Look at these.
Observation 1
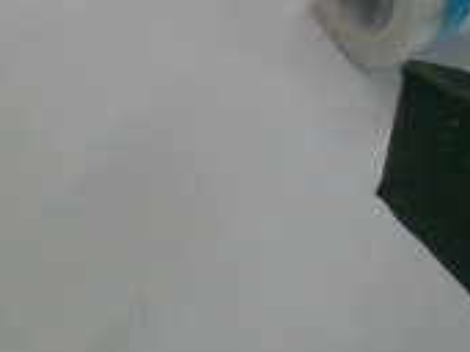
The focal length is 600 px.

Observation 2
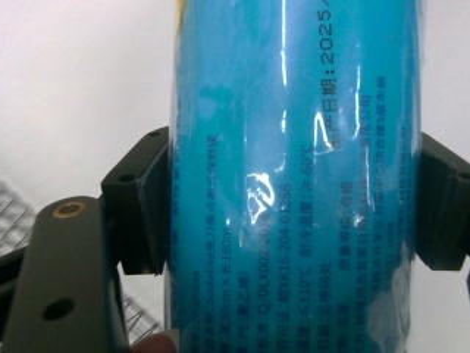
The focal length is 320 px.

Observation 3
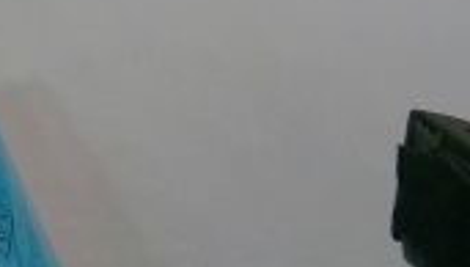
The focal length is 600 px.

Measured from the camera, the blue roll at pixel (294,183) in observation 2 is 6.8 cm away.
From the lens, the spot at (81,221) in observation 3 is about 20.5 cm away.
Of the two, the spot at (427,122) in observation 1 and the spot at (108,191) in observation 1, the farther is the spot at (108,191) in observation 1.
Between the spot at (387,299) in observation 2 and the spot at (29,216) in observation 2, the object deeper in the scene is the spot at (29,216) in observation 2.
